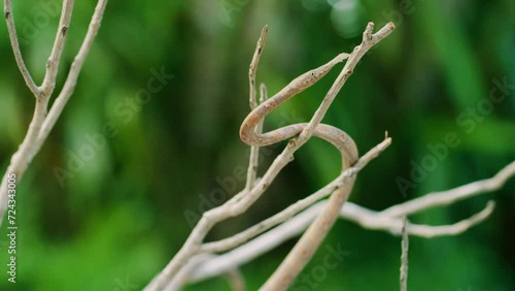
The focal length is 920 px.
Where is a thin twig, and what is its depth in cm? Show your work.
Position in the image: (345, 214)
Edge pixels: (187, 276), (512, 173)
Size in pixels = √((512 − 187)² + (276 − 173)²) = 341 px
Actual size ≈ 25.0 cm
Depth = focal length × actual size ÷ size in pixels = 920 × 25.0 ÷ 341 = 67.4 cm
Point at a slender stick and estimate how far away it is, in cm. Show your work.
Position in the image: (296, 206)
Edge pixels: (207, 252), (390, 142)
Size in pixels = √((390 − 207)² + (252 − 142)²) = 214 px
Actual size ≈ 11.4 cm
Depth = focal length × actual size ÷ size in pixels = 920 × 11.4 ÷ 214 = 49.0 cm
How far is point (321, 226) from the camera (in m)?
0.502
